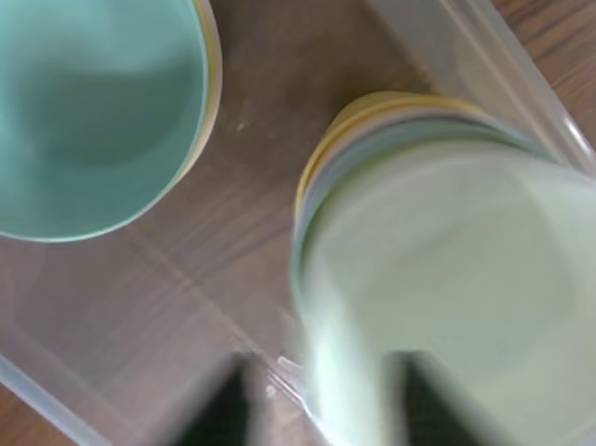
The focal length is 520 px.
Q: How should I move, left or right, to get my gripper in line with the container at (100, 321)? Use a full sentence.
A: With respect to the fingers, the container at (100, 321) is located on the left.
Q: if the hand moves 6.9 cm straight ahead, does it still fall short of the teal cup at (16, 35)
A: yep
Q: How far should you strafe to line up with the teal cup at (16, 35) in centimetres? Use a full sentence.
A: Taken left-right from the claw, the teal cup at (16, 35) is located 12.5 cm left.
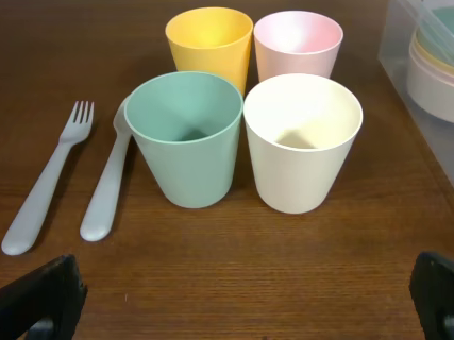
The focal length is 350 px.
Q: How should I move, left or right, to get my gripper in line with the spoon at (97, 222)? Use a full sentence.
A: With respect to the fingers, the spoon at (97, 222) is located on the left.
Q: if the hand moves 10 cm straight ahead, does it still fall short of the pink cup at (298, 35)
A: yep
Q: How far should you strafe to line up with the teal cup at (184, 105) in centimetres? Use a full sentence.
A: Taken left-right from the claw, the teal cup at (184, 105) is located 5.2 cm left.
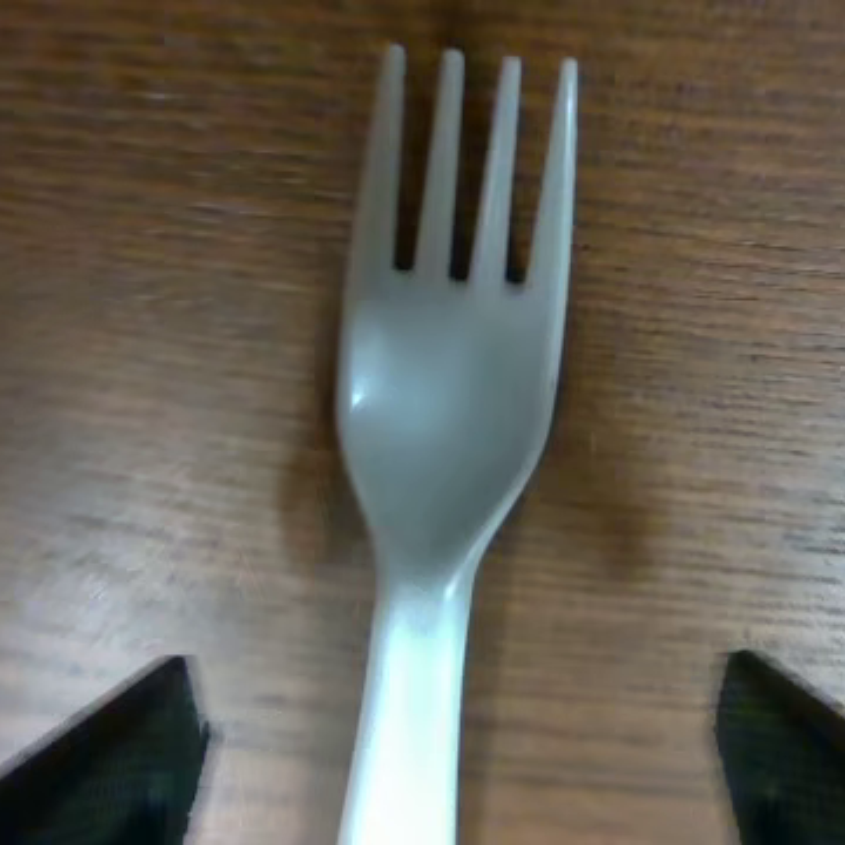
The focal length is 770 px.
Q: if the hand moves 2.2 cm straight ahead, does it still fall short of the fork at (451, 343)
A: nope
Q: How far should you strafe to line up with the fork at (451, 343) in centimetres? Use a full sentence.
A: Taken left-right from the claw, the fork at (451, 343) is located 0.1 cm left.
